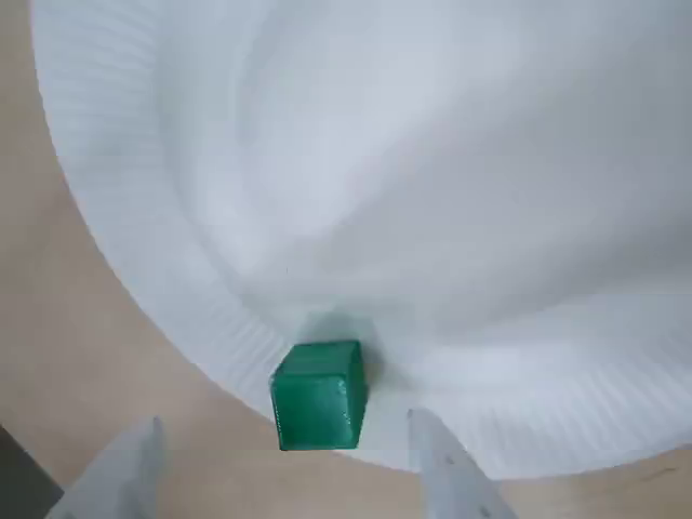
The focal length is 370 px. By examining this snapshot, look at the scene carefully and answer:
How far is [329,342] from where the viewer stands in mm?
154

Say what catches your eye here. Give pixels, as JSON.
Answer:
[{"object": "green cube", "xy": [319, 395]}, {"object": "white plate", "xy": [454, 195]}]
